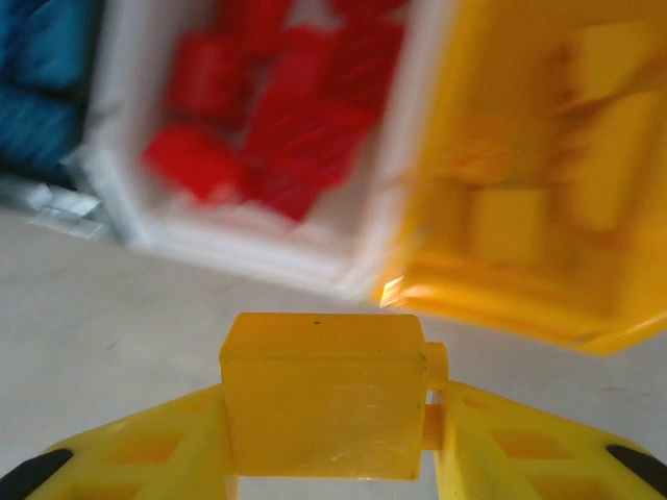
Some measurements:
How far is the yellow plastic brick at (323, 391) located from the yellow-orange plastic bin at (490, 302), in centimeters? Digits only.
13.4
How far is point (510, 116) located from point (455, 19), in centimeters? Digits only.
9.0
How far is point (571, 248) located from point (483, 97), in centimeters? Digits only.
9.4
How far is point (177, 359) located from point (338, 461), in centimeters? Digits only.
18.5
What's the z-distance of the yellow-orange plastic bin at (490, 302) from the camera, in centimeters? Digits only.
18.8
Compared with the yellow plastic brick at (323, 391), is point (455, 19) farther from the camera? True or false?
true
